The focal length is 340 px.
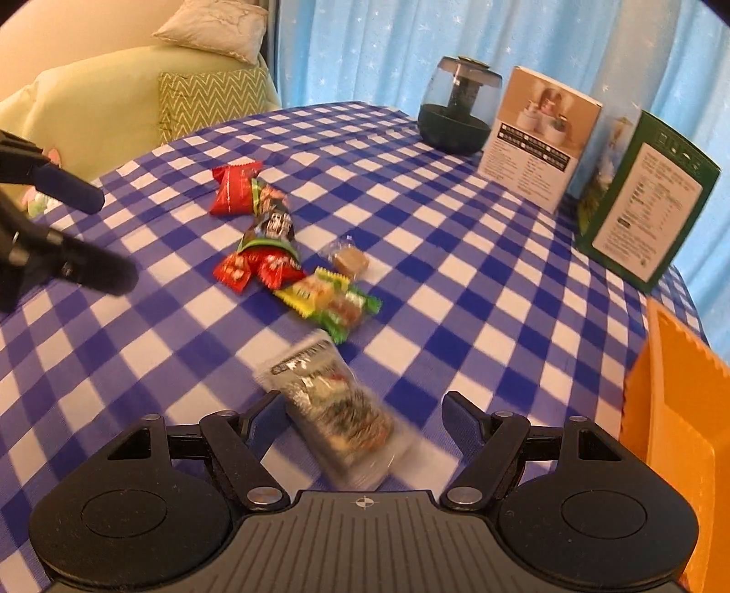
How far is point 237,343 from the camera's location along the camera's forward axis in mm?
198

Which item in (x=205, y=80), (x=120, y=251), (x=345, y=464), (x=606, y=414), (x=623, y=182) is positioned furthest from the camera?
(x=205, y=80)

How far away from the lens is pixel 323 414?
0.15 metres

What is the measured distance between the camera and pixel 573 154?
1.185ft

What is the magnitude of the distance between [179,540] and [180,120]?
126.3cm

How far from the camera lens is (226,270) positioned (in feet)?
0.75

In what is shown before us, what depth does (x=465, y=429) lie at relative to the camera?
0.346 ft

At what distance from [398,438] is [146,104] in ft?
4.38

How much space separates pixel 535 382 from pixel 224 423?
20.6cm

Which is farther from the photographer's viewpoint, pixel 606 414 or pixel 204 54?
pixel 204 54

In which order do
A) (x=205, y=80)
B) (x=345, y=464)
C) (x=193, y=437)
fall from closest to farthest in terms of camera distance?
(x=193, y=437) → (x=345, y=464) → (x=205, y=80)

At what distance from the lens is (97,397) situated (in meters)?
0.15

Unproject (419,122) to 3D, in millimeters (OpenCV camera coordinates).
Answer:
(95, -332, 514)

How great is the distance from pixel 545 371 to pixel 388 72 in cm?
97.4

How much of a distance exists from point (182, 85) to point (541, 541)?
132.2cm

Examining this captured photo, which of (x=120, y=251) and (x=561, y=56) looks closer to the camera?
(x=120, y=251)

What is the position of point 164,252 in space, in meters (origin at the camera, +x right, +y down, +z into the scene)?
(-0.161, -0.051, 0.239)

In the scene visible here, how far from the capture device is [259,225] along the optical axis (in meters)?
0.24

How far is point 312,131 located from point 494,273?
1.159 feet

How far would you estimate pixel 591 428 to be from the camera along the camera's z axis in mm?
74

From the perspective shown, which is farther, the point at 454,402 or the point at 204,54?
the point at 204,54

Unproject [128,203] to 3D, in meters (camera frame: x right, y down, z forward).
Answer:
(-0.243, -0.117, 0.277)

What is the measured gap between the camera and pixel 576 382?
8.71 inches
